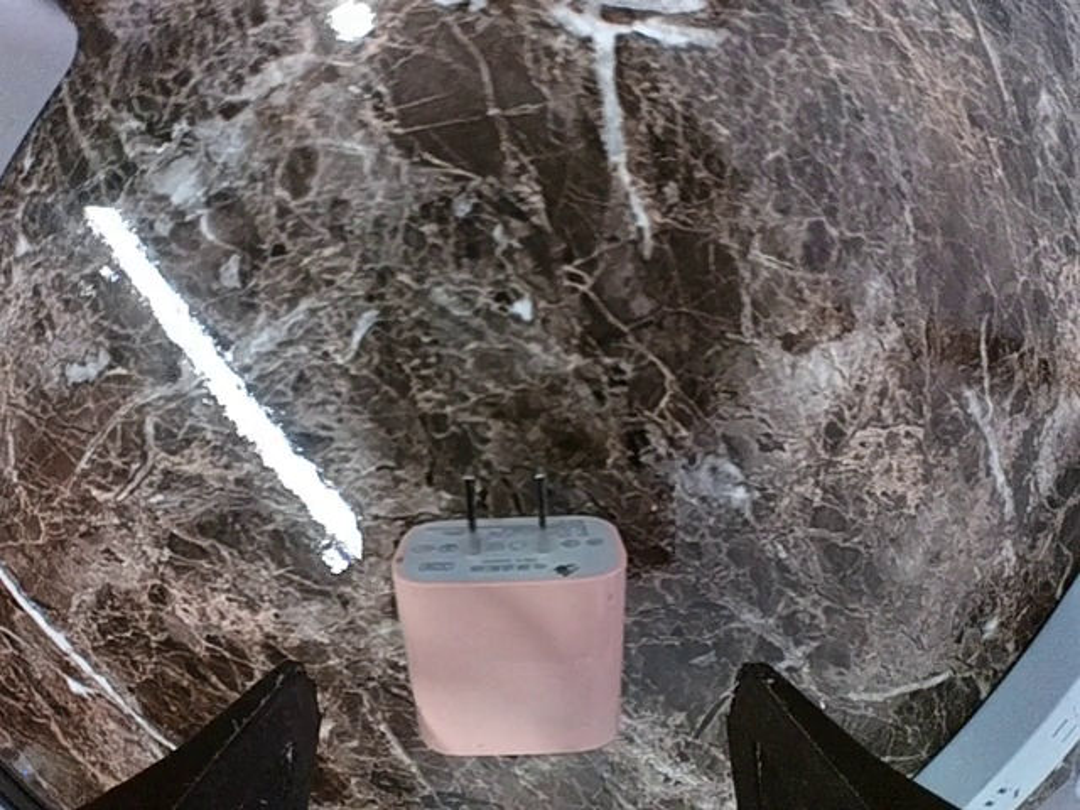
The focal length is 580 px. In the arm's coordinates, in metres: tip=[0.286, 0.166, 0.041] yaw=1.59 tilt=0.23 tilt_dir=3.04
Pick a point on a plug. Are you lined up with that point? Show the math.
Plug: at (512, 603)
Going straight down, the gripper lands at: (525, 688)
Gap right in the image ≈ -0.002 m
Gap up in the image ≈ 0.019 m
Image right, in the arm's axes = (cos(yaw), sin(yaw)) = (cos(1.59), sin(1.59)) = (-0.019, 1.000)
Image up, in the arm's axes = (-sin(yaw), cos(yaw)) = (-1.000, -0.019)
Move = gap right · image right + gap up · image up = -0.002 · (-0.019, 1.000) + 0.019 · (-1.000, -0.019) = (-0.019, -0.002) m
New position = tip + move = (0.286, 0.166) + (-0.019, -0.002) = (0.267, 0.164) m
Distance to move = √((-0.019)² + (-0.002)²) = 0.019 m
Lined up (within 0.02 m)? 0.019 < 0.02, so yes
